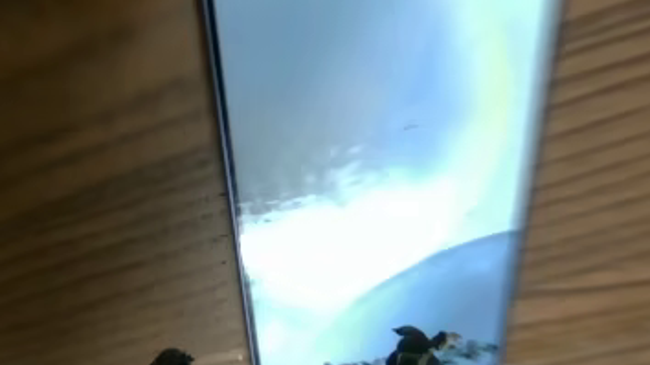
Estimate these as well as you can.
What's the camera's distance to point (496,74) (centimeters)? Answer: Roughly 13.7 cm.
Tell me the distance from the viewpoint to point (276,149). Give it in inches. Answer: Around 5.3 in.
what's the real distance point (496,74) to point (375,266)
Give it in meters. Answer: roughly 0.057 m
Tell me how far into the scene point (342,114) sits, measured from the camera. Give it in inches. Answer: The camera is 5.3 in from point (342,114).
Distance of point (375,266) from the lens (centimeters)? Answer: Roughly 15.9 cm.
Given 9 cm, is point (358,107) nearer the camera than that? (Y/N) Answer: N.
